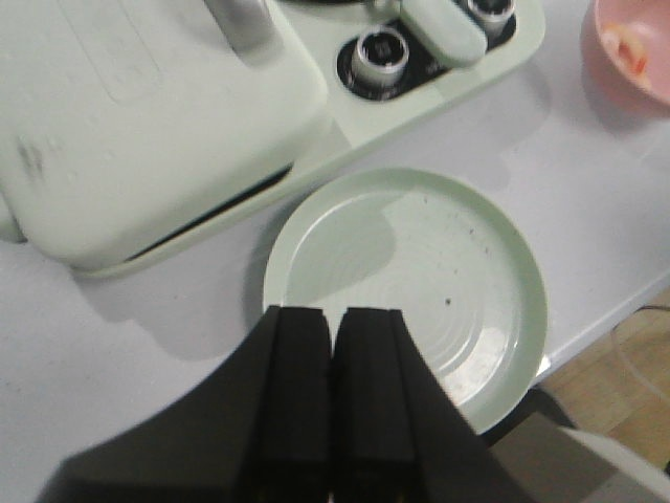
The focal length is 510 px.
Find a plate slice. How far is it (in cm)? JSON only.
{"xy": [392, 238], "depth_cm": 35.6}
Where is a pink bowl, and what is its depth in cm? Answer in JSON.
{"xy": [645, 18], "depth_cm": 41.6}
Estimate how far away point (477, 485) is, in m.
0.066
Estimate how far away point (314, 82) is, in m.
0.256
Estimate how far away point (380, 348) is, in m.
0.098
